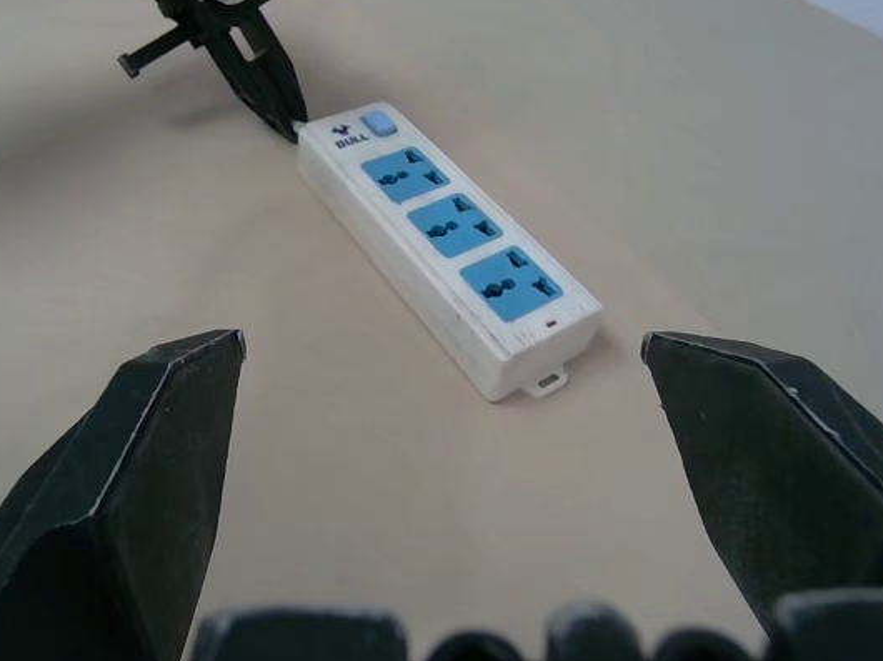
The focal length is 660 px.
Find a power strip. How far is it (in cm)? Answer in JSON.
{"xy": [503, 307], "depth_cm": 28.3}
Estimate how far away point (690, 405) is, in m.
0.090
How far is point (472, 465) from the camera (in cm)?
26.2
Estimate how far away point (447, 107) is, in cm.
43.9
